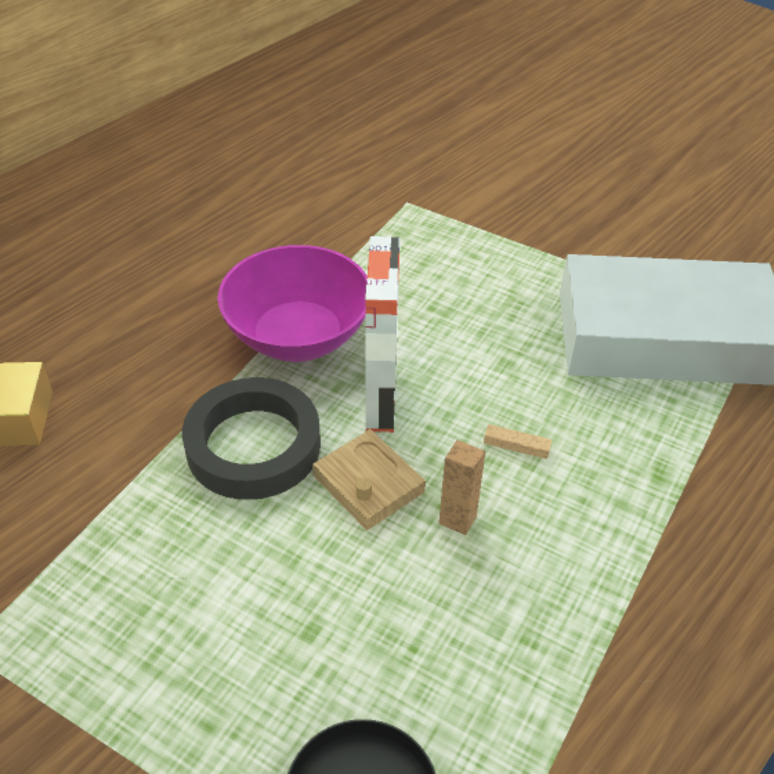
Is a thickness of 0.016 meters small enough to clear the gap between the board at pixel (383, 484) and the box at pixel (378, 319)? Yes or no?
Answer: No.
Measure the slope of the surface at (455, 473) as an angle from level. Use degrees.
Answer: 90
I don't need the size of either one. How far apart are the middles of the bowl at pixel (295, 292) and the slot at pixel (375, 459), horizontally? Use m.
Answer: 0.174
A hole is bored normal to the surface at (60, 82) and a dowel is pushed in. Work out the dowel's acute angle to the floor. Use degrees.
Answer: 0
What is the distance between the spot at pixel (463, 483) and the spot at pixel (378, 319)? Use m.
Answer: 0.133
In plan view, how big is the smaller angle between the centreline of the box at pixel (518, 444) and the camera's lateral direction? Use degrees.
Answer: 18
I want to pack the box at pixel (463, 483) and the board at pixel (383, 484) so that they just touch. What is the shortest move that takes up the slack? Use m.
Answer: 0.023
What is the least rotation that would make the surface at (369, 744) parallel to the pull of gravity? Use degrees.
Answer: 90
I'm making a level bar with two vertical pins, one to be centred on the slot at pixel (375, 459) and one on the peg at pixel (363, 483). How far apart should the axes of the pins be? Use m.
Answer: 0.035
